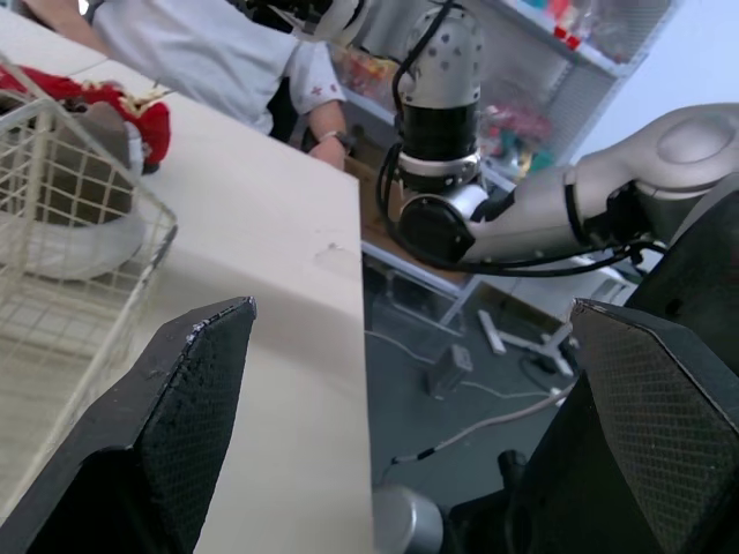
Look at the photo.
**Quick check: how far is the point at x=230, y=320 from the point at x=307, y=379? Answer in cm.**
~28.0 centimetres

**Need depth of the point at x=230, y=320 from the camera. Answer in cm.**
That's 8.4 centimetres.

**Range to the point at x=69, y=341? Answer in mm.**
276 millimetres.

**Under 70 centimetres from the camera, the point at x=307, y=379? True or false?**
true

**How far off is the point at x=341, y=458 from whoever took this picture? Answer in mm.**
Maybe 311 millimetres.

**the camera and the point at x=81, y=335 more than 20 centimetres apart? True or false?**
true

